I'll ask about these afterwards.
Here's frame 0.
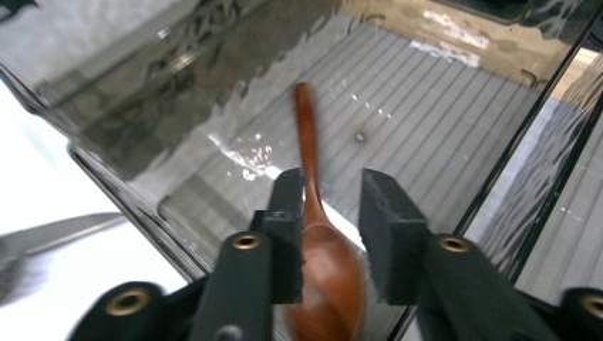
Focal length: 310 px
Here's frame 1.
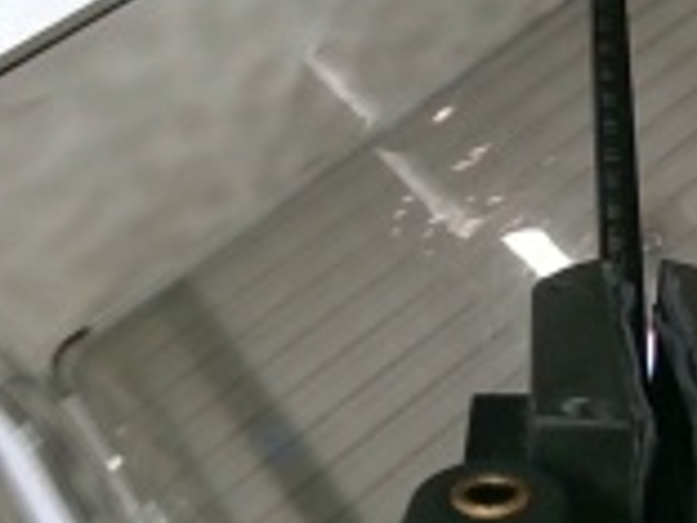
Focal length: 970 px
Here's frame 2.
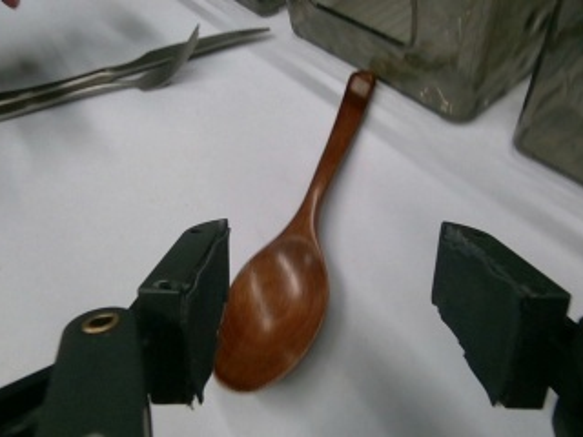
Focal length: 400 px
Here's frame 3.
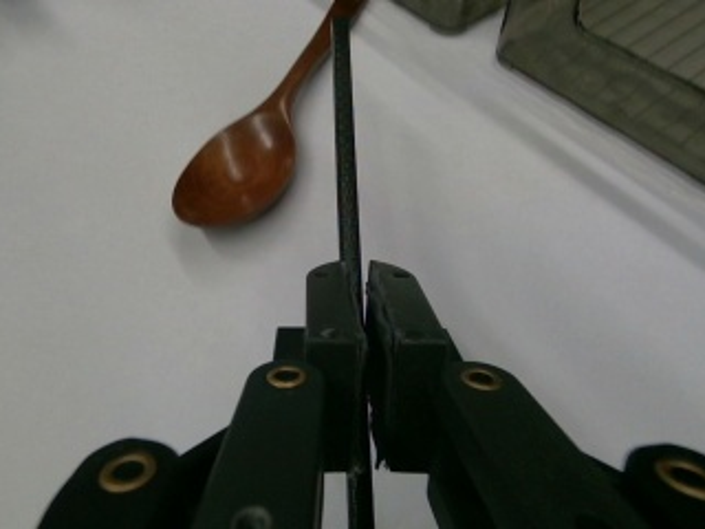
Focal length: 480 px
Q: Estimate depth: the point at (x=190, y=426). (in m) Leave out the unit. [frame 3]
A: 0.143
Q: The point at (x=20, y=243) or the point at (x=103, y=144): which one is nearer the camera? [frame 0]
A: point at (x=103, y=144)
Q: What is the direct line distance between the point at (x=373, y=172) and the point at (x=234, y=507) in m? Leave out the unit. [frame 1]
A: 0.089
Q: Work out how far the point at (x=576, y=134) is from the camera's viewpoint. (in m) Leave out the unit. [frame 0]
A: 0.123
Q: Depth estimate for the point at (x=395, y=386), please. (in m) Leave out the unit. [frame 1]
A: 0.224
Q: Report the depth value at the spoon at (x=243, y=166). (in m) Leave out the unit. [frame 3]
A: 0.183
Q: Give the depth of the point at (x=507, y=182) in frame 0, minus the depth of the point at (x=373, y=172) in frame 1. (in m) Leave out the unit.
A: -0.065
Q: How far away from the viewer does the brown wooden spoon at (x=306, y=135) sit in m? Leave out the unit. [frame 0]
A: 0.213
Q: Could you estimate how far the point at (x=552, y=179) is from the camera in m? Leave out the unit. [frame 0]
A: 0.114
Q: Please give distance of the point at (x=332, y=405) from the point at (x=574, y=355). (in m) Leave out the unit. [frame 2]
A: 0.094
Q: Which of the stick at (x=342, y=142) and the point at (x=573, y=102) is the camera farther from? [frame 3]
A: point at (x=573, y=102)
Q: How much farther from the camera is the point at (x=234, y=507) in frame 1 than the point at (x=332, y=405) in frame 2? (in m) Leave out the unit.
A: 0.082
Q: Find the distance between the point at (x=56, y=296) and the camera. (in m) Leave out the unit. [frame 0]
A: 0.180
